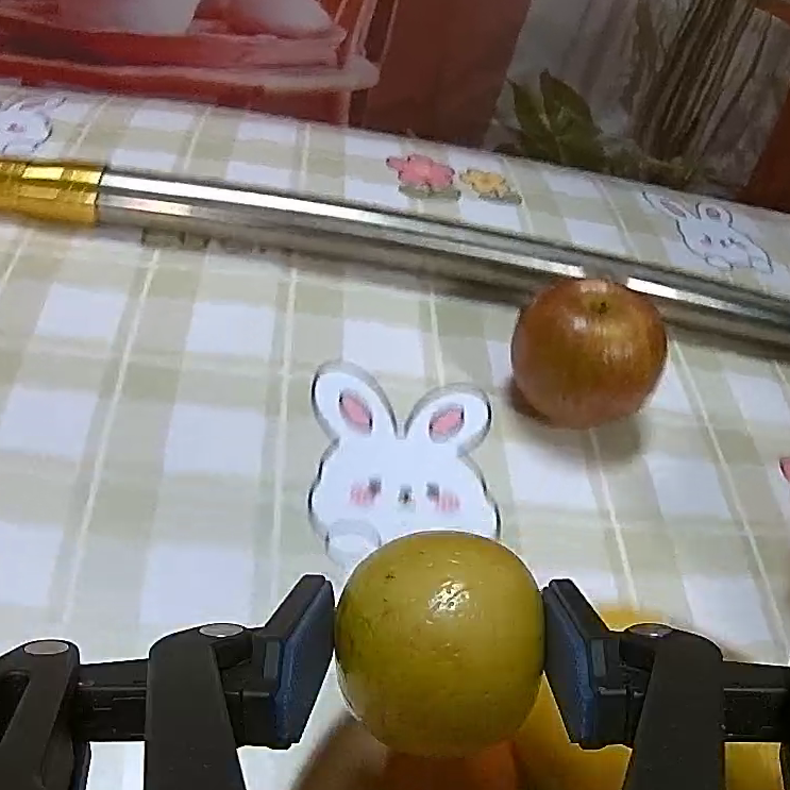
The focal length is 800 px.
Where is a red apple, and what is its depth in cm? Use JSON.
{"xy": [586, 342], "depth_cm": 30.1}
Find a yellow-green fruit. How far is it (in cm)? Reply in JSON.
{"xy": [438, 616], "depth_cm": 13.1}
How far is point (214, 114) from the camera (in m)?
0.458
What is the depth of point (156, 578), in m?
0.243
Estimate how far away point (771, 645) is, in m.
0.285
